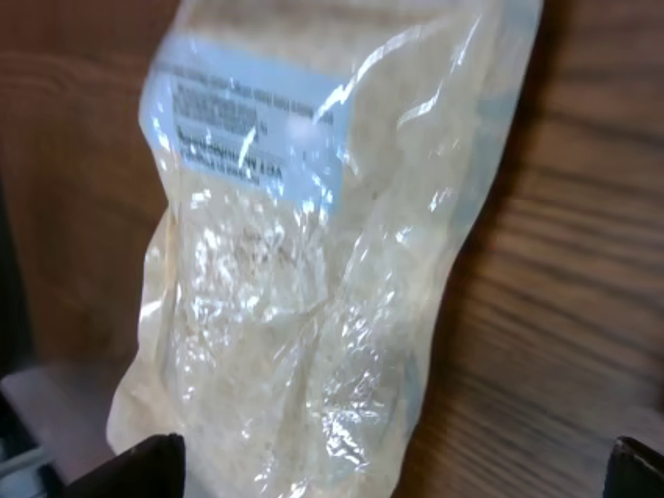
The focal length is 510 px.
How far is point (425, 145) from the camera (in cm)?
11.8
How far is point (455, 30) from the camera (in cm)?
10.8
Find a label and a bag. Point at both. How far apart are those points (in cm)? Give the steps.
Label: at (242, 111), depth ≈ 14.2 cm
Bag: at (328, 103), depth ≈ 12.5 cm
Difference across the image ≈ 2.7 cm
Depth difference = 14.2 − 12.5 = 1.7 cm
Distance = √(difference across the image² + depth difference²) = √(2.7² + 1.7²) = 3.2 cm
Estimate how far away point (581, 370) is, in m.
0.12
